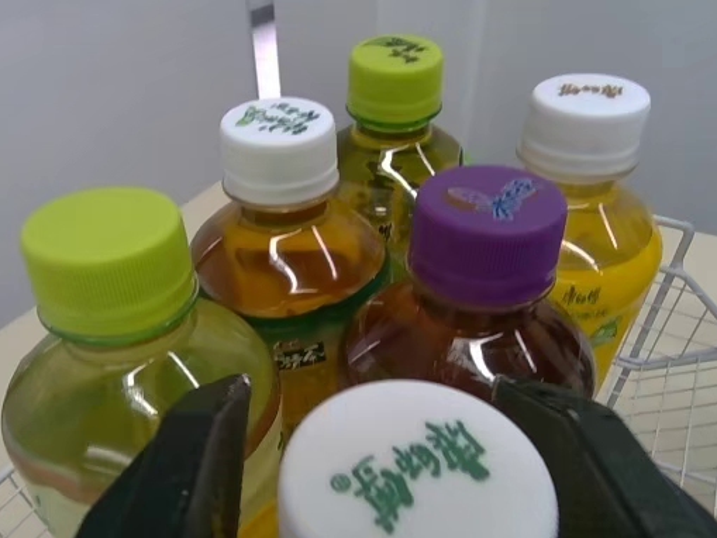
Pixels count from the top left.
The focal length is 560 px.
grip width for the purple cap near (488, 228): 3cm
